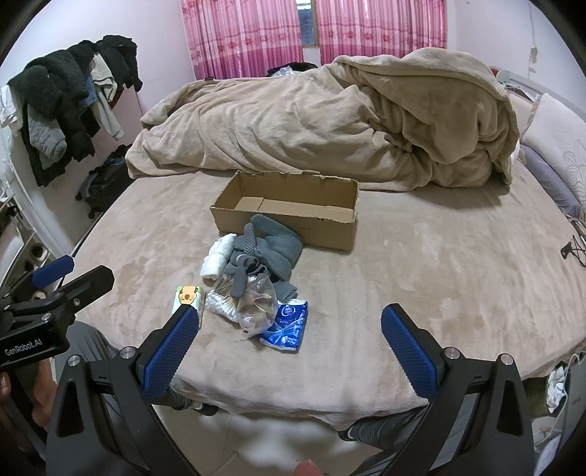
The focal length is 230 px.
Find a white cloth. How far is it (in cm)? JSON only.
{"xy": [212, 266], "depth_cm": 33.3}
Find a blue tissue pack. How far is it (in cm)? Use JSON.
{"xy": [284, 336], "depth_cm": 27.9}
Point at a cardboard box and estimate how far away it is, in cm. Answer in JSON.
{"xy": [316, 205], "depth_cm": 45.7}
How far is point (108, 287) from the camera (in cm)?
11.7
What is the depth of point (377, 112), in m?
0.435
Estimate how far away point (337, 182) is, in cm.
41.2
